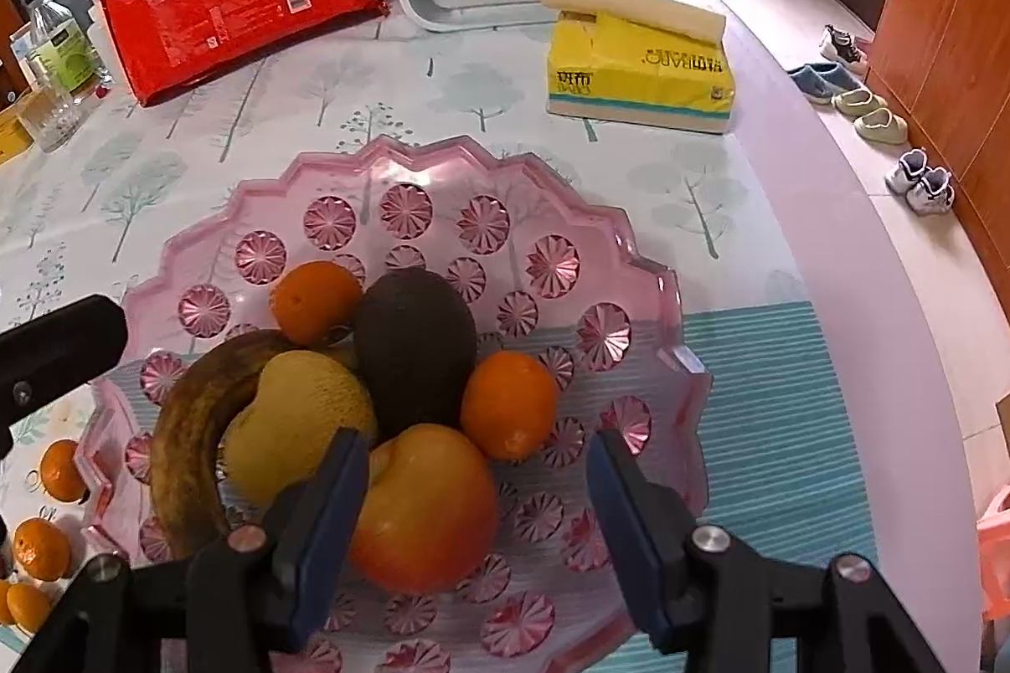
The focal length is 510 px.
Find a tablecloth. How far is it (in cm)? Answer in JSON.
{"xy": [182, 182], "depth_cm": 37.8}
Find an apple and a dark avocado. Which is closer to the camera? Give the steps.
Apple: at (425, 509), depth ≈ 16.2 cm
Dark avocado: at (417, 350), depth ≈ 21.2 cm
Depths: 16.2 < 21.2
Closer to the camera: apple
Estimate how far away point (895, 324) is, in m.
0.24
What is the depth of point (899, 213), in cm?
115.0
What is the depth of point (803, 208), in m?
0.29
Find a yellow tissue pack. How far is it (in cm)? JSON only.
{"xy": [639, 74], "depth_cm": 31.0}
